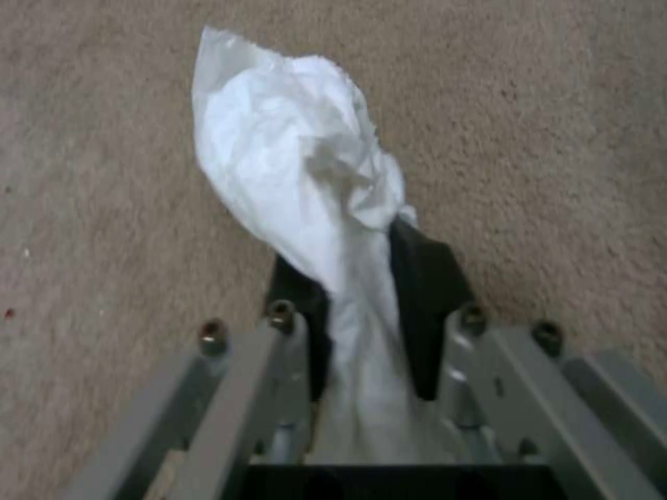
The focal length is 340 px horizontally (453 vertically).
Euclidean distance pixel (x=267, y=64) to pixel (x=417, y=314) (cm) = 8.6
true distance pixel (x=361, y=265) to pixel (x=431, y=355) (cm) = 3.3
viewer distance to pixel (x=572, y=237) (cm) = 16.2
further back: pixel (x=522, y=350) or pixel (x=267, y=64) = pixel (x=267, y=64)
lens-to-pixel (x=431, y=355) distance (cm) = 9.5
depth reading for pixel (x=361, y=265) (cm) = 11.5
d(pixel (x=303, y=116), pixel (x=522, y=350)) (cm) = 8.0
